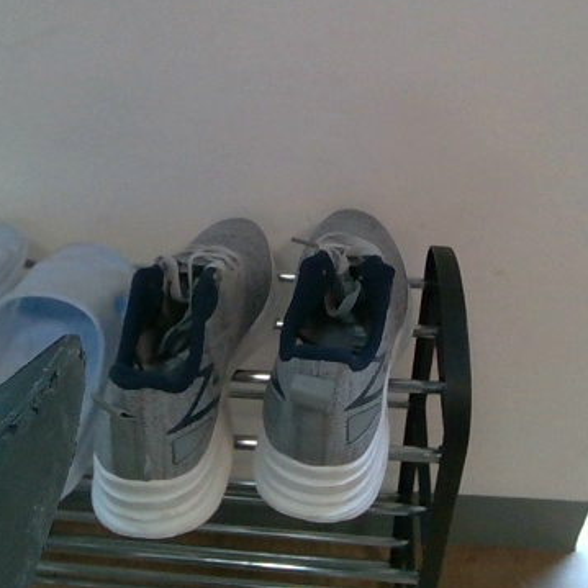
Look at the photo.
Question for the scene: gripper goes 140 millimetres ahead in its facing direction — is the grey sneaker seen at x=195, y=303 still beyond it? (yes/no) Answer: Yes
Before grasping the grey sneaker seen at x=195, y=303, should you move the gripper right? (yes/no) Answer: No
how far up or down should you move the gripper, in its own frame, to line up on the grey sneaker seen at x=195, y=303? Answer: 175 millimetres down
